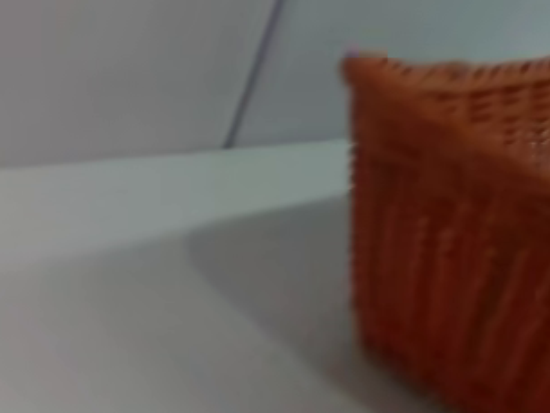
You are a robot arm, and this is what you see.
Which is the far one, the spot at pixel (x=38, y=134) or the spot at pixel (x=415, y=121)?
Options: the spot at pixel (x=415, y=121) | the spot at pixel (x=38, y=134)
the spot at pixel (x=38, y=134)
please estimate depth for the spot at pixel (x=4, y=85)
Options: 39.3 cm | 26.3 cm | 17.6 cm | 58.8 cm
39.3 cm
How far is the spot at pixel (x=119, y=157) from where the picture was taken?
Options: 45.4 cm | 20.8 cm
45.4 cm
